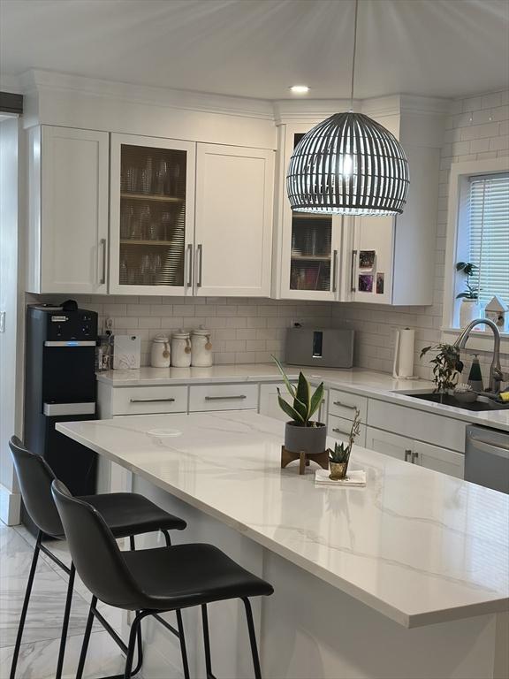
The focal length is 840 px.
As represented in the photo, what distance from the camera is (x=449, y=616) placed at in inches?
64.3

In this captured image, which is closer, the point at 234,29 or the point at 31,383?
the point at 234,29

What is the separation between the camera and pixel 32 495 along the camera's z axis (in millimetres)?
2814

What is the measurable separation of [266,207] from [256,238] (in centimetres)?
21

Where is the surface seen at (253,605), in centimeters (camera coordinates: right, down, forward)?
(0, 81, 256)

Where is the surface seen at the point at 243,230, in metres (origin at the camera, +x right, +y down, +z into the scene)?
(-0.07, -0.69, 5.27)

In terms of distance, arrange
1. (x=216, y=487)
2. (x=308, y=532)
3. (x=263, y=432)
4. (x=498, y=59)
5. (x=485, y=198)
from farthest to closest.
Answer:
(x=485, y=198)
(x=498, y=59)
(x=263, y=432)
(x=216, y=487)
(x=308, y=532)

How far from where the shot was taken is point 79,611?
3904 mm

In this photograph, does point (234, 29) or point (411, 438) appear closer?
point (234, 29)

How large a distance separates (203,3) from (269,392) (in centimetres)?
246

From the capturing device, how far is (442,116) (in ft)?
16.5

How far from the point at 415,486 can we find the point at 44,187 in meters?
3.02

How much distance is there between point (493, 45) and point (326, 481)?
2301mm

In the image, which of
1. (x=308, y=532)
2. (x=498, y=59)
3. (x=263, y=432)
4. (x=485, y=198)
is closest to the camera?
(x=308, y=532)

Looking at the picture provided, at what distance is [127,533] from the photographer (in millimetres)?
2816

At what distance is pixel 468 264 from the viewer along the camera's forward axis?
16.2 ft

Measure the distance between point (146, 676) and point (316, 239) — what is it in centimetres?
295

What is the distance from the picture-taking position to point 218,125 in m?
5.13

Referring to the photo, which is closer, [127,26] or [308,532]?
[308,532]

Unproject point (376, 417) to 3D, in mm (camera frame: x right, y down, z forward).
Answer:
(667, 430, 4609)

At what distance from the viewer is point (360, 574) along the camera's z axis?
70.9 inches

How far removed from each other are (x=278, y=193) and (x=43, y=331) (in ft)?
5.59

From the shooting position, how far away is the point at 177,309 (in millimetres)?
5496
